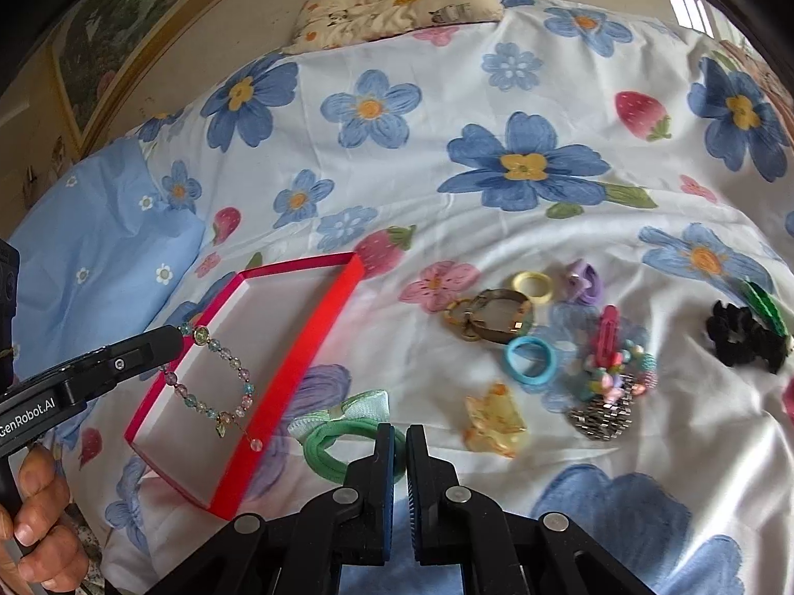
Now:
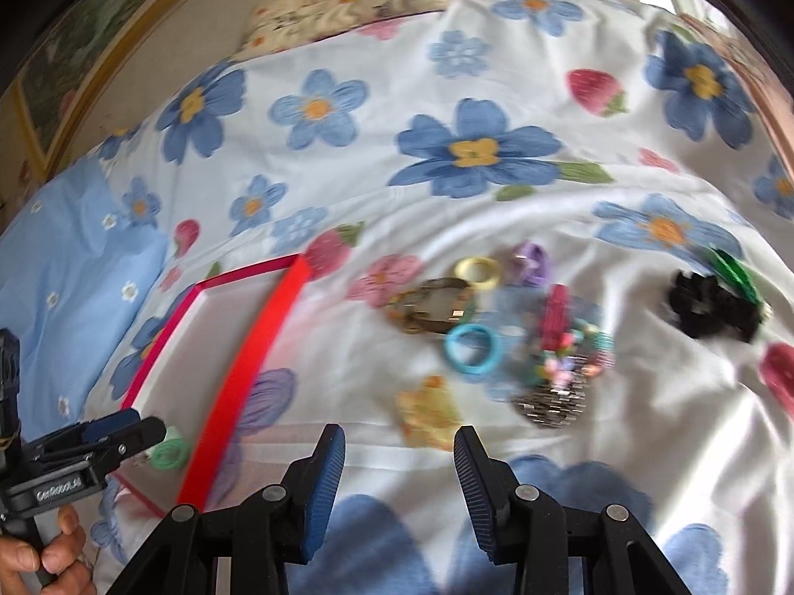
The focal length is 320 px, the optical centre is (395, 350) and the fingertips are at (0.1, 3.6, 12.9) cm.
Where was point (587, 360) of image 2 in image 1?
[634, 379]
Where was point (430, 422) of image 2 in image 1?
[496, 427]
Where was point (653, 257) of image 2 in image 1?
[694, 285]
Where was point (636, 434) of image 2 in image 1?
[676, 451]
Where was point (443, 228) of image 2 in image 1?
[497, 240]
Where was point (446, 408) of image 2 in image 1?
[512, 415]
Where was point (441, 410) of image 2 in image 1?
[506, 417]
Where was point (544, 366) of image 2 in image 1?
[598, 382]
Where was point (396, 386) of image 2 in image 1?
[457, 390]
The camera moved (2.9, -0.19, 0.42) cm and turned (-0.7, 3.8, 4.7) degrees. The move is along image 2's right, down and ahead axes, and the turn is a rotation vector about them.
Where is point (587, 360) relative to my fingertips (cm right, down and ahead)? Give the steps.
Same point in image 1: (634, 379)
Lens distortion: too large to triangulate
Depth ≈ 17.4 cm
Right of the camera ≈ 12.1 cm
Down from the camera ≈ 0.6 cm
Offset = (right, down, depth) - fingertips = (12.1, 0.6, 17.4) - (0.1, 3.6, 12.9) = (12.0, -3.0, 4.5) cm
If I closed now, would that point be between the fingertips? no
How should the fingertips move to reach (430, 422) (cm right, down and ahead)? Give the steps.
Same point in image 1: (496, 427)
Lens distortion: too large to triangulate
Depth ≈ 17.1 cm
Right of the camera = (x - centre x) · depth / focal length = (430 - 395) · 17.1 / 320 = 1.9 cm
Down from the camera = (y - centre y) · depth / focal length = (422 - 350) · 17.1 / 320 = 3.8 cm
Offset = (right, down, depth) - fingertips = (1.9, 3.8, 17.1) - (0.1, 3.6, 12.9) = (1.8, 0.2, 4.2) cm
If I closed now, would that point be between the fingertips? no
